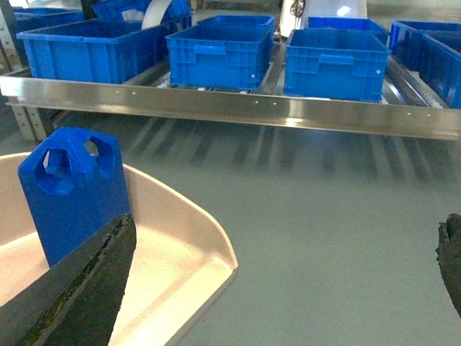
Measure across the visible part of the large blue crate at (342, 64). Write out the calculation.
Actual size: about 31.5 cm
Edge pixels: (286, 59), (384, 68)
Size in pixels = sqrt((384 - 286)^2 + (68 - 59)^2) = 98 px
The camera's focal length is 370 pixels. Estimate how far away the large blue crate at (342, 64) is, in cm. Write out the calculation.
Distance = focal length * actual size / size in pixels = 370 * 31.5 / 98 = 118.9 cm
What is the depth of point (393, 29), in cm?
201.4
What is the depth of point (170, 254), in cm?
24.7
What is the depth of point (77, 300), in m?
0.073
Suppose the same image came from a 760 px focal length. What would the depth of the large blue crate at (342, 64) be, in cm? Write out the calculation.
Distance = focal length * actual size / size in pixels = 760 * 31.5 / 98 = 244.3 cm
